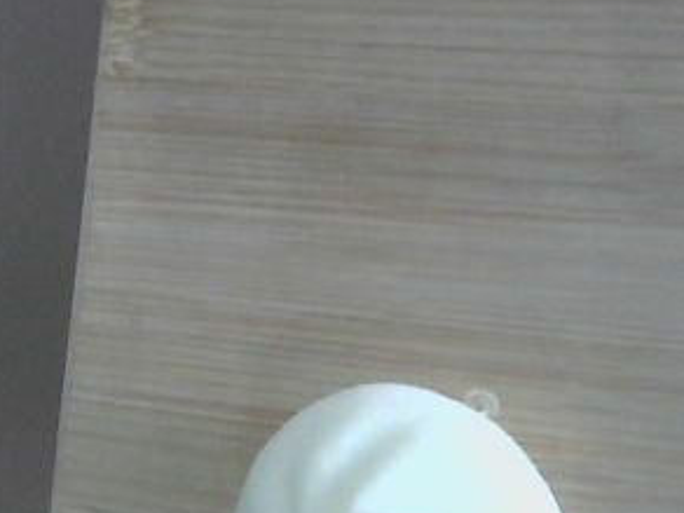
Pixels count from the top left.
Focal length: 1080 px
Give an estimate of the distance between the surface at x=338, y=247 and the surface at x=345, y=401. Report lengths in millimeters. Roughly 36 mm in a straight line.
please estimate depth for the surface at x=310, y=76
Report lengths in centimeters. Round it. It's roughly 22 cm from the lens.
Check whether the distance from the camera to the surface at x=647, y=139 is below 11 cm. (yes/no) no
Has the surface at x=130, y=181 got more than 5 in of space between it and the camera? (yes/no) yes
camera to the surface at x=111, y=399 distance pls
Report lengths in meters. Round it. About 0.22 m from the camera.
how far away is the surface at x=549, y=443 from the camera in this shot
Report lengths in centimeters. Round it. 21 cm from the camera.
